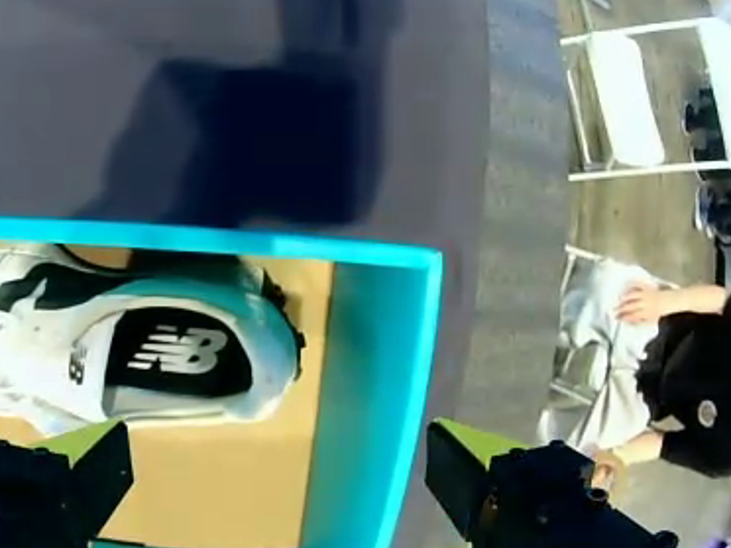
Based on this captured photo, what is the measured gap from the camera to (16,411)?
0.152m

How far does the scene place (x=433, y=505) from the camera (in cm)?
38.1

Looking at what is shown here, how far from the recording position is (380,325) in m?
0.228

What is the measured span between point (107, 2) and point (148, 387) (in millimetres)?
287

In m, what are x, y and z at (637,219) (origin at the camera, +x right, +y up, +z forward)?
(1.251, 0.234, 1.580)

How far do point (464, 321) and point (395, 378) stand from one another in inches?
6.83

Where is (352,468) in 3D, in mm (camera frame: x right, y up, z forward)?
(-4, -123, 244)

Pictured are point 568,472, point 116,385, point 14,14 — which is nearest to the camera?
point 568,472

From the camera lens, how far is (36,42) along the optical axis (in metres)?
0.206

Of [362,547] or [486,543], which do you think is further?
[362,547]

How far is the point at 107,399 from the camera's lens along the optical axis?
6.14 inches

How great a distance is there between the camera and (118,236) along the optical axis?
0.136 meters

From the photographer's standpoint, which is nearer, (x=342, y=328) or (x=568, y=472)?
(x=568, y=472)

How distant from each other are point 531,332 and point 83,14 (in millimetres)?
491

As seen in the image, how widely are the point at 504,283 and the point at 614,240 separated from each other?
1.478 meters

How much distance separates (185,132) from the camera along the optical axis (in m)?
0.262

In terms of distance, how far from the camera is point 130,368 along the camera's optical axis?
21.1 cm

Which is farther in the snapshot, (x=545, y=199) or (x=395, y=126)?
(x=545, y=199)

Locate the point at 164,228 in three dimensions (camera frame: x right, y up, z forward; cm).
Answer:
(-7.5, 1.7, 14.2)

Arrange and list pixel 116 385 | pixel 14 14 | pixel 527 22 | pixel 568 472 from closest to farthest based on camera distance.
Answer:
pixel 568 472 < pixel 116 385 < pixel 14 14 < pixel 527 22

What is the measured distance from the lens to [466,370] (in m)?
0.370

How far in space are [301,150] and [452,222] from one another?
0.458ft

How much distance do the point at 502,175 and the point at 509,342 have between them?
156 millimetres
